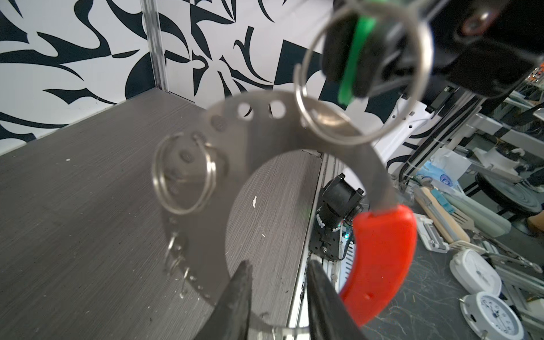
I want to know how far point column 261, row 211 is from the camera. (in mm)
499 mm.
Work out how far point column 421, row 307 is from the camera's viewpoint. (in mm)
415 mm.
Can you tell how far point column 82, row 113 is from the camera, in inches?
23.5 in.
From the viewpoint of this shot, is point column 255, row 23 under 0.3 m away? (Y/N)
N.
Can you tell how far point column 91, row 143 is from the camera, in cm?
53.0 cm.
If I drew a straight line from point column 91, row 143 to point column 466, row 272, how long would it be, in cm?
100.4 cm.
